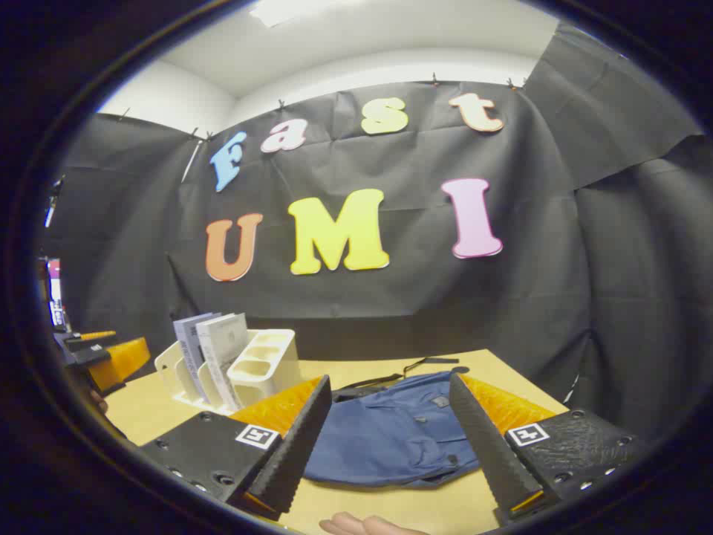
What's the depth of pixel (212, 163) in this frame? Report lengths in mm.
1056 millimetres.
Determine whether the books @ (211, 349) is positioned farther from the camera than pixel (445, 340). Return a boolean.
False
what's the real distance the books @ (211, 349) to pixel (212, 163)
Report lengths in mm.
1182 millimetres.
